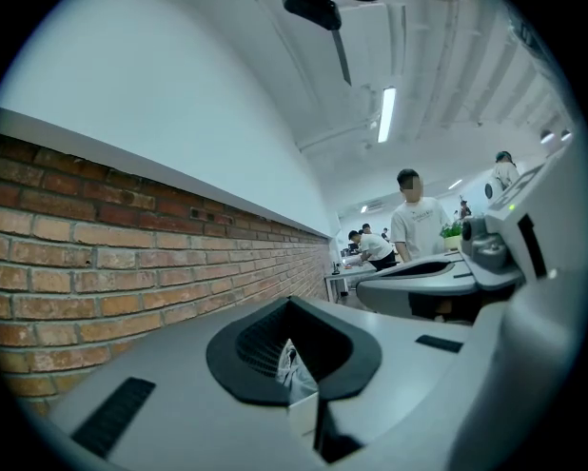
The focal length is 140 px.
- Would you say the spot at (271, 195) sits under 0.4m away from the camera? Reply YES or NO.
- NO
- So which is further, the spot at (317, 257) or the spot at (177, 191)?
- The spot at (317, 257)
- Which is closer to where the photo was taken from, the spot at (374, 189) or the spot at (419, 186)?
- The spot at (419, 186)
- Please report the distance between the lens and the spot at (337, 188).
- About 3.258m
